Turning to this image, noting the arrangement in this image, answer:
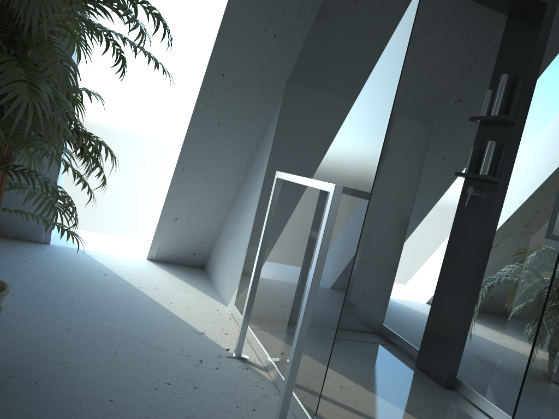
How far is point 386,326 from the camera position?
3.08 metres

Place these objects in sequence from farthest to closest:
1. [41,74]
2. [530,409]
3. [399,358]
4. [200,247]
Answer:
[200,247] > [399,358] > [530,409] > [41,74]

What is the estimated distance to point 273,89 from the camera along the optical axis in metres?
2.73

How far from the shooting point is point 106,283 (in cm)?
281

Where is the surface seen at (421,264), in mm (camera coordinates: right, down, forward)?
(843, 330, 2881)

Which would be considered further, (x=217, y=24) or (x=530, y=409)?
(x=217, y=24)

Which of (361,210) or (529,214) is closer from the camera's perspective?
(361,210)

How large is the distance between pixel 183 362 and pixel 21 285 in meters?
1.05

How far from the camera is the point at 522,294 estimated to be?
2.17m

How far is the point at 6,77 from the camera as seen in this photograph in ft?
4.17

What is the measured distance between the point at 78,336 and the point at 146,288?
875 millimetres

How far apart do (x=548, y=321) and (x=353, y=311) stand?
6.05 feet

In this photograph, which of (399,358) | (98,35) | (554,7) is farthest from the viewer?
(399,358)

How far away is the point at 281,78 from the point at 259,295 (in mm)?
1195

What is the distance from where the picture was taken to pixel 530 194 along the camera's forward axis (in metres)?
2.24

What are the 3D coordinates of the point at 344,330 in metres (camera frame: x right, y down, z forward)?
(0.41, 0.76, 3.03)

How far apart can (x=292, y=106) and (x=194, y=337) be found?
1257mm

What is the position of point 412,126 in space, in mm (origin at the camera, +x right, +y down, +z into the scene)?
(824, -511, 2990)

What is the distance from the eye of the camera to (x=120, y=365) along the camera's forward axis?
1849mm

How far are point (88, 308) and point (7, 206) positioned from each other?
4.00 ft

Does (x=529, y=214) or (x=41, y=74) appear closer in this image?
(x=41, y=74)

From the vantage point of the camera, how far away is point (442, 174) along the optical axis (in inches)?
112

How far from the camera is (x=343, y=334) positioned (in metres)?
2.94
